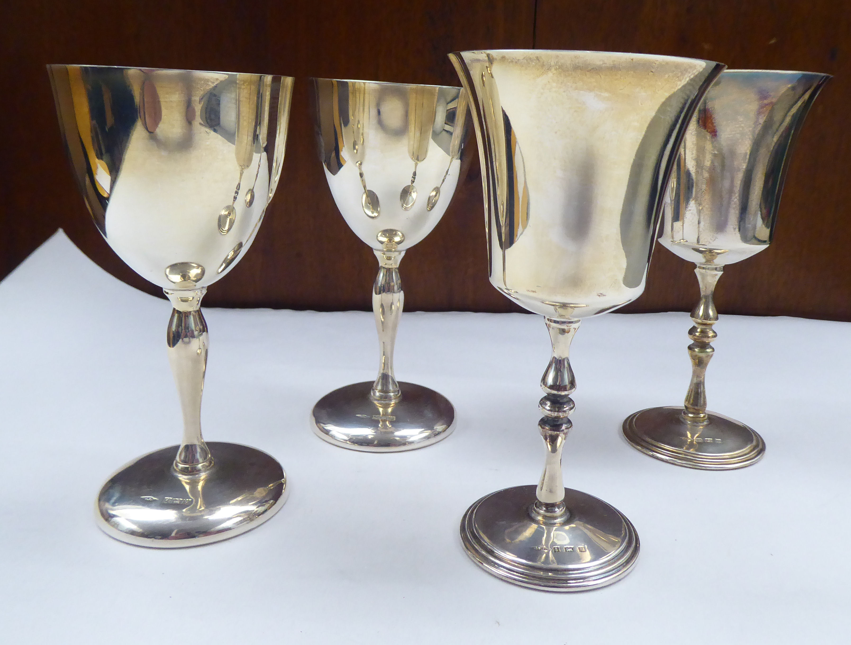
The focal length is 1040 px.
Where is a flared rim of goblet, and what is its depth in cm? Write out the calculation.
Location: (583, 52)
Opposite edges: (447, 54), (718, 62)
Size in pixels = sqrt((718 - 447)^2 + (62 - 54)^2) = 271 px
Actual size: about 7.6 cm
Depth = focal length * actual size / size in pixels = 1040 * 7.6 / 271 = 29.2 cm
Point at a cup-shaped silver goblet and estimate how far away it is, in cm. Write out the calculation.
Location: (568, 263)
Opposite edges: (543, 586), (585, 54)
Size in pixels = sqrt((585 - 543)^2 + (586 - 54)^2) = 534 px
Actual size: about 16.2 cm
Depth = focal length * actual size / size in pixels = 1040 * 16.2 / 534 = 31.6 cm
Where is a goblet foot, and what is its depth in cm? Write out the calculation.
Location: (191, 498)
Opposite edges: (96, 513), (285, 482)
Size in pixels = sqrt((285 - 96)^2 + (513 - 482)^2) = 192 px
Actual size: about 6.8 cm
Depth = focal length * actual size / size in pixels = 1040 * 6.8 / 192 = 36.8 cm
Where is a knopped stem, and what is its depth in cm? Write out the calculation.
Location: (556, 420)
Opposite edges: (549, 522), (563, 320)
Size in pixels = sqrt((563 - 549)^2 + (522 - 320)^2) = 202 px
Actual size: about 6.8 cm
Depth = focal length * actual size / size in pixels = 1040 * 6.8 / 202 = 35.0 cm
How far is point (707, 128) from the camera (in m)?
0.39
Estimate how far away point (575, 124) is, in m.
0.30
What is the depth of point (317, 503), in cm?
38.0
